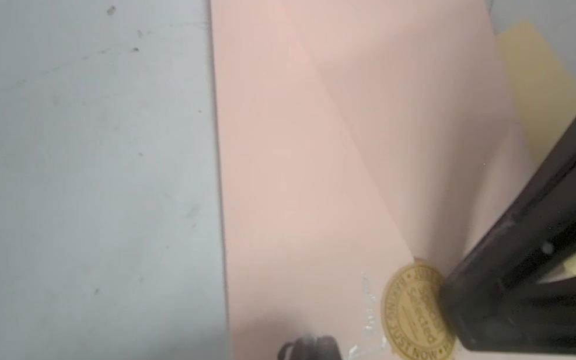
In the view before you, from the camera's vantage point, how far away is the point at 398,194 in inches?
4.80

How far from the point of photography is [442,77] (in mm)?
136

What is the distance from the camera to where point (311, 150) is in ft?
0.389

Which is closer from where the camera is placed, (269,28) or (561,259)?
(561,259)

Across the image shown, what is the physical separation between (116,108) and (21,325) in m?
0.051

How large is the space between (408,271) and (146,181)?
77 mm

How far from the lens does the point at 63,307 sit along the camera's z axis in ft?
0.313

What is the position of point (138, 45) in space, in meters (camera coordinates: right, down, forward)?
(-0.043, -0.037, 0.114)

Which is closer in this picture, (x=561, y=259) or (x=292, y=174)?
(x=561, y=259)

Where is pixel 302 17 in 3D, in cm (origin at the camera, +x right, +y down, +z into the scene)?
(0.5, -5.2, 12.9)

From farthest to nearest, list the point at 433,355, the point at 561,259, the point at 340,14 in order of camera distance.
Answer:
1. the point at 340,14
2. the point at 433,355
3. the point at 561,259

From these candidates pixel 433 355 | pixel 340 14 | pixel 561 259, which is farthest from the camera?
pixel 340 14

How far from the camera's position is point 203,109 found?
0.374 feet

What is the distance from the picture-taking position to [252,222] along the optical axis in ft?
0.360

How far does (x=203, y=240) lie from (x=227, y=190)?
0.014 m

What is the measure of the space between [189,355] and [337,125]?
0.071m

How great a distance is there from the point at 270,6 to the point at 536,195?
9.6 centimetres

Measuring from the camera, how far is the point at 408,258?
118 mm

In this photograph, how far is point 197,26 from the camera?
0.394 ft

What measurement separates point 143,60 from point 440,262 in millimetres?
105

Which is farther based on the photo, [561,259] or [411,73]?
[411,73]

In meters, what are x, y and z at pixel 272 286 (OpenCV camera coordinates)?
(-0.004, 0.026, 0.107)

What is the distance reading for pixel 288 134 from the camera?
11.8 centimetres
